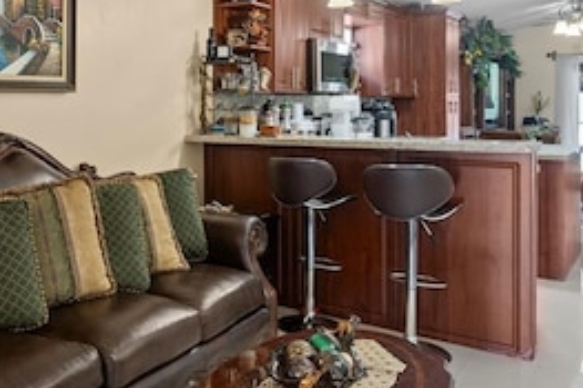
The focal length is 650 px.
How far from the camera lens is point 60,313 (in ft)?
8.13

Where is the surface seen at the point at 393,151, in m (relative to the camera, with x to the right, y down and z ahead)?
(0.53, -0.25, 3.86)

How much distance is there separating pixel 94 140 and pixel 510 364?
2.34 m

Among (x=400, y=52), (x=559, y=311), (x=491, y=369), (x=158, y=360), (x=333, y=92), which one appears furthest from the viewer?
(x=400, y=52)

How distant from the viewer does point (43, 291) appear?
246cm

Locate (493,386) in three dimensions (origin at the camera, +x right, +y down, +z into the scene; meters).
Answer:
(0.84, 0.82, 3.35)

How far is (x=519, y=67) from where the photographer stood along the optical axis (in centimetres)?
1073

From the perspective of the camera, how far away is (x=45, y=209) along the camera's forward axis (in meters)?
2.62

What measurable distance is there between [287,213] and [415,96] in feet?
12.5

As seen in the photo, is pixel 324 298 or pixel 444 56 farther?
pixel 444 56

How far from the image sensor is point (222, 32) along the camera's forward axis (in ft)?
14.7

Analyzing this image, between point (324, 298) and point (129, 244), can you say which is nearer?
point (129, 244)

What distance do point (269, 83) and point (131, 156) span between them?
1293 mm

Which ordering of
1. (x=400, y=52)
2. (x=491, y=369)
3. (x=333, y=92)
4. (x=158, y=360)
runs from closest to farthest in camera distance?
(x=158, y=360)
(x=491, y=369)
(x=333, y=92)
(x=400, y=52)

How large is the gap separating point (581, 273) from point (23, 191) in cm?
428

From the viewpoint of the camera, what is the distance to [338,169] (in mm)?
4013

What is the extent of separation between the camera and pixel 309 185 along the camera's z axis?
11.7 ft

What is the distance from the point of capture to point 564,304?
468 cm

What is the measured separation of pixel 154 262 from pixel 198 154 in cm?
142

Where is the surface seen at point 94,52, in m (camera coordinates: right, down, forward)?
(-1.07, -0.77, 3.37)

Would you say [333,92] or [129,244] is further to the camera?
[333,92]

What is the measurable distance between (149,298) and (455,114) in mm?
5992

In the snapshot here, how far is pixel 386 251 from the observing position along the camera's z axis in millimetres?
3980
